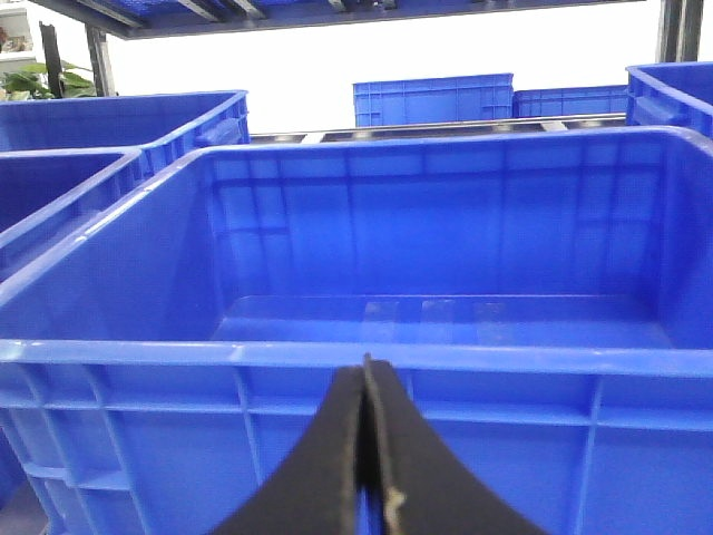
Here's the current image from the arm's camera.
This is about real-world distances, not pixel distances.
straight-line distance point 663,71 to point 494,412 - 70.5 centimetres
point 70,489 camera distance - 26.8 centimetres
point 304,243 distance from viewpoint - 54.1 centimetres
